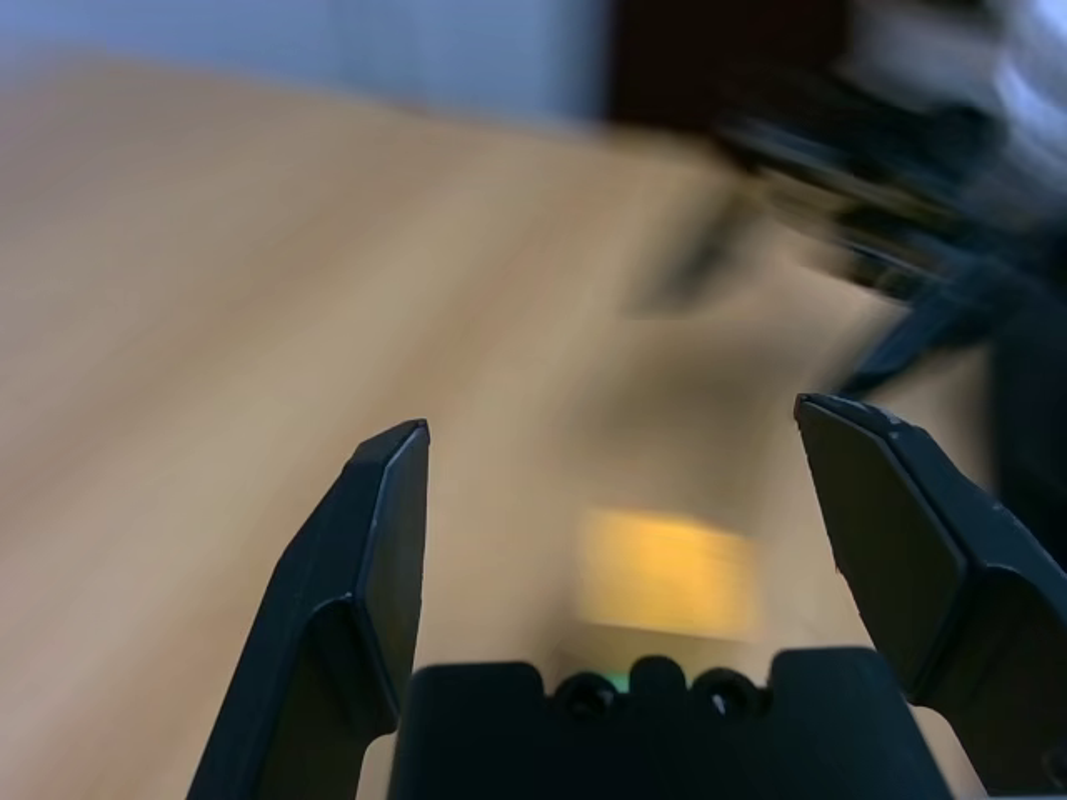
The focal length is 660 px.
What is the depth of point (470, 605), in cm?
32.4
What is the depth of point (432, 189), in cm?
58.5
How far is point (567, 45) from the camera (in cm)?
108.8
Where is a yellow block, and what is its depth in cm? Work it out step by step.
Position in the image: (657, 574)
Opposite edges: (582, 564), (754, 585)
Span in pixels = sqrt((754 - 582)^2 + (585 - 564)^2) = 173 px
Actual span: about 8.8 cm
Depth = focal length * actual span / span in pixels = 660 * 8.8 / 173 = 33.6 cm
